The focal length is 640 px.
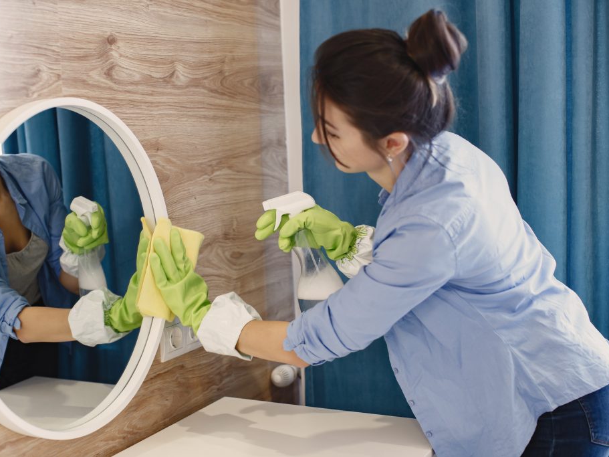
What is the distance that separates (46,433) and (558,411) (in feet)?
2.79

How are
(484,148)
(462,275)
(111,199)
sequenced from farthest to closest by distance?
1. (484,148)
2. (111,199)
3. (462,275)

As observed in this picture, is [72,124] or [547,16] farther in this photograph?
[547,16]

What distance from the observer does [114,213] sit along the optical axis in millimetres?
1197

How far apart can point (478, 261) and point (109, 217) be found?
2.17 feet

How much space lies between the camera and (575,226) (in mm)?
1395

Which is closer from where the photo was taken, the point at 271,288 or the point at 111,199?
the point at 111,199

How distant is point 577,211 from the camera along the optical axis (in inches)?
54.7

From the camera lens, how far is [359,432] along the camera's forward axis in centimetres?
127

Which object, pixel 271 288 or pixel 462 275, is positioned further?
pixel 271 288

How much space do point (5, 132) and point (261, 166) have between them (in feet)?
2.61

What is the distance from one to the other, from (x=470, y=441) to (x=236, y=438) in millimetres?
444

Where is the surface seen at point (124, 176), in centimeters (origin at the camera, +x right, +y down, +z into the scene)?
(-34, -10, 121)

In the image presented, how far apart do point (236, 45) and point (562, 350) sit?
3.25 feet

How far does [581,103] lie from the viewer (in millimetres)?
1368

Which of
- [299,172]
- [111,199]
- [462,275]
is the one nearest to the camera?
[462,275]

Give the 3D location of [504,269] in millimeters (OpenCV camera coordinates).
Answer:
(323, 67, 1045)

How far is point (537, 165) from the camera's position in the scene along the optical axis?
1379mm

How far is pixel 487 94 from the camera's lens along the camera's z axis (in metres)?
1.43

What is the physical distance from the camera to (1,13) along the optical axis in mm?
960

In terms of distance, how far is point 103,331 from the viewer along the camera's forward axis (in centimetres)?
116

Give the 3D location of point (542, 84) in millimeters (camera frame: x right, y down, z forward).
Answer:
(500, -302, 1360)

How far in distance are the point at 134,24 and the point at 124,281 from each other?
1.62 feet
